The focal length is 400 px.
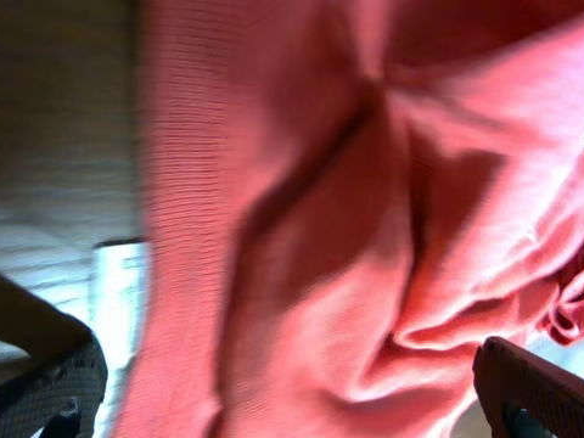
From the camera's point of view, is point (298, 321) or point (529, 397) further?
point (298, 321)

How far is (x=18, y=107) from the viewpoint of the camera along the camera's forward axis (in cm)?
6.9

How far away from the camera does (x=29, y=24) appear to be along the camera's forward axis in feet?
0.218

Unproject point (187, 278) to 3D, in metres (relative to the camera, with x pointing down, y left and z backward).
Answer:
(0.015, 0.026, -0.100)

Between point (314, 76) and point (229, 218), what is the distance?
0.041 metres

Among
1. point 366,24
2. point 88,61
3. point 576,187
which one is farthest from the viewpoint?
point 576,187

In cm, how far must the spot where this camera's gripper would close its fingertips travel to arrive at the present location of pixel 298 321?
1.1

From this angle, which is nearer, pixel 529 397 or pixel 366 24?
pixel 529 397

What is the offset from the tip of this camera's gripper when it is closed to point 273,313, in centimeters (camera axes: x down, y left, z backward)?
(-1.0, 0.3, -0.6)

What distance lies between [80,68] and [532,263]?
23.9 cm

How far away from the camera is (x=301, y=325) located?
0.341 feet

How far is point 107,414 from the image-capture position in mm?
103

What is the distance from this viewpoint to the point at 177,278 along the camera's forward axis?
0.098 metres

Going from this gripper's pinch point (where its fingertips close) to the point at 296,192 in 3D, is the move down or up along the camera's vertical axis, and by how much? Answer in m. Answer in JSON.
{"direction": "up", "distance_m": 0.041}

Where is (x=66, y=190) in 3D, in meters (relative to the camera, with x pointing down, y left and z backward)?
(-0.006, 0.046, -0.079)

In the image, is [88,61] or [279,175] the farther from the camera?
[279,175]

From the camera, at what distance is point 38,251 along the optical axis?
0.079m

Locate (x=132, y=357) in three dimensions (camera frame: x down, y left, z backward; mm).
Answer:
(36, 42, -101)

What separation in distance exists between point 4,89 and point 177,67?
0.031 metres

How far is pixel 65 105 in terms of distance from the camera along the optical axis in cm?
7.4

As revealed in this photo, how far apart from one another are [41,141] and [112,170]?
0.56 inches

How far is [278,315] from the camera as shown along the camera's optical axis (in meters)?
0.101

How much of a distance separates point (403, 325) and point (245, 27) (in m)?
0.100

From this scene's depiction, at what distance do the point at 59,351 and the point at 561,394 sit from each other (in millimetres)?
102

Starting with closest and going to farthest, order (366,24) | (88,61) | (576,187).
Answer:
(88,61)
(366,24)
(576,187)

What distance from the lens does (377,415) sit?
0.486 ft

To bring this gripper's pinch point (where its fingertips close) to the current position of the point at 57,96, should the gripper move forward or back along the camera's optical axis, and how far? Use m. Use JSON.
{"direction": "back", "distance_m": 0.023}
